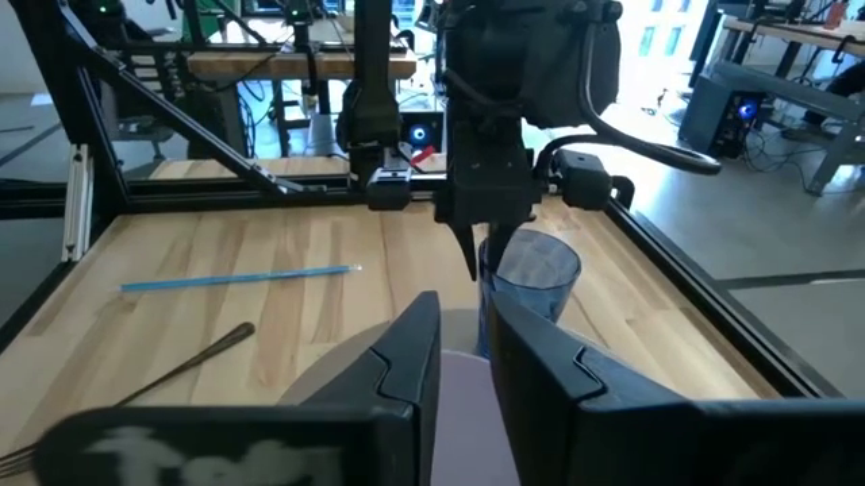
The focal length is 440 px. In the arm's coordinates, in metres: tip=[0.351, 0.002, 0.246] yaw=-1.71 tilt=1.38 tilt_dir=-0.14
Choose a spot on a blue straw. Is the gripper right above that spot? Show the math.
Blue straw: pixel (329, 270)
Going straight down, the gripper lands: below the picture
Error right in the picture ≈ -0.137 m
Error up in the picture ≈ 0.354 m
Picture right, in the arm's axes = (cos(yaw), sin(yaw)) = (cos(-1.71), sin(-1.71)) = (-0.139, -0.990)
Picture up, in the arm's axes = (-sin(yaw), cos(yaw)) = (0.990, -0.139)
Move = error right * picture right + error up * picture up = -0.137 * (-0.139, -0.990) + 0.354 * (0.990, -0.139) = (0.370, 0.086) m
Goal = tip + move = (0.351, 0.002) + (0.370, 0.086) = (0.721, 0.088) m
Length of the move = sqrt(0.370^2 + 0.086^2) = 0.380 m
Lined up (within 0.02 m)? 0.380 >= 0.02, so no
